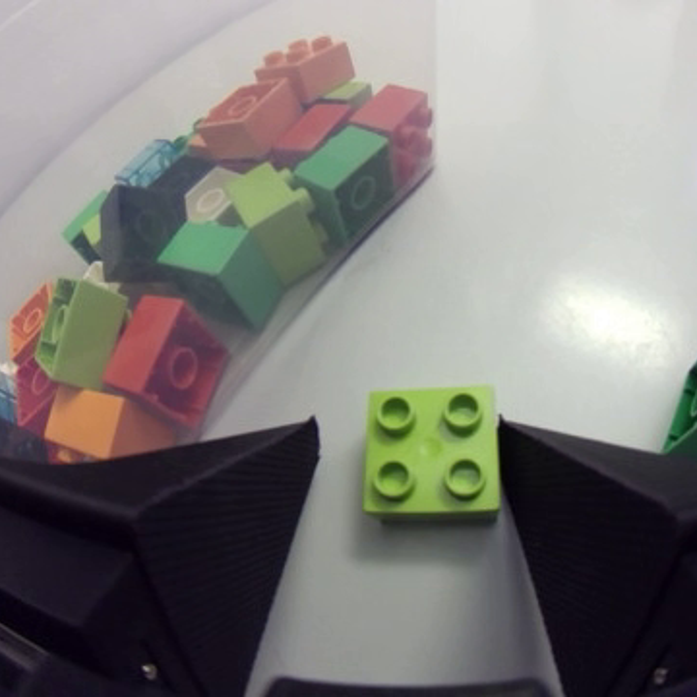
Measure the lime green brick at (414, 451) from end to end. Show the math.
True size ≈ 3.1 cm
Opposite edges: (364, 451), (496, 451)
Size in the image = 496 - 364 = 132 px
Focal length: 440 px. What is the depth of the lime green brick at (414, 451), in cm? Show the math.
Distance = focal length · true size / size in the image = 440 · 3.1 / 132 = 10.3 cm
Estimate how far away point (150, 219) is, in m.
0.08
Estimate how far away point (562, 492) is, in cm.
7.0
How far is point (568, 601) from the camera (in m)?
0.06
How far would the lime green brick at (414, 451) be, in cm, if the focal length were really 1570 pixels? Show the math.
Distance = focal length · true size / size in the image = 1570 · 3.1 / 132 = 36.9 cm
